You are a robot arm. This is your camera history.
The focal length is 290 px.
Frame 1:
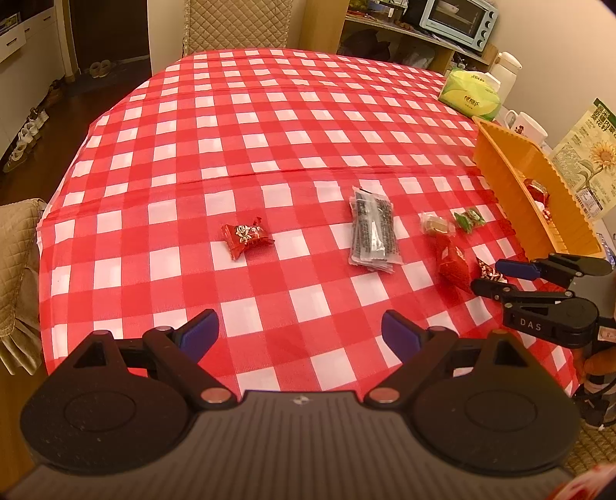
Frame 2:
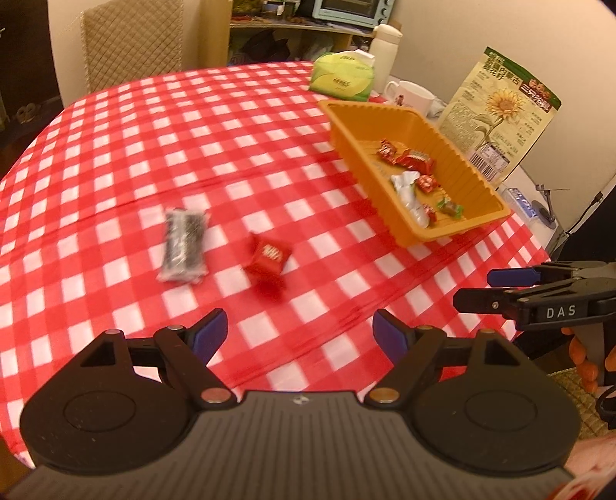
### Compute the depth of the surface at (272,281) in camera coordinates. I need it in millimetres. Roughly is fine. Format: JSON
{"value_mm": 263}

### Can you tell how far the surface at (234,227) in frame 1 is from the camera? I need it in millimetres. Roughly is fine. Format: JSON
{"value_mm": 239}

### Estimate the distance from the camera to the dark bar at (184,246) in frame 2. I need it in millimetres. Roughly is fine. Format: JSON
{"value_mm": 261}

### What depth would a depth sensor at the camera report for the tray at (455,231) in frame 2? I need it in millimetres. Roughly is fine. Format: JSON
{"value_mm": 285}

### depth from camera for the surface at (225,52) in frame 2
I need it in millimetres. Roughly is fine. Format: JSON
{"value_mm": 901}

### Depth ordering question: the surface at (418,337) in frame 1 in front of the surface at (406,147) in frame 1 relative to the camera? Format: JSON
{"value": true}

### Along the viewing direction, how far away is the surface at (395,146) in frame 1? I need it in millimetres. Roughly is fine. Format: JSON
{"value_mm": 378}

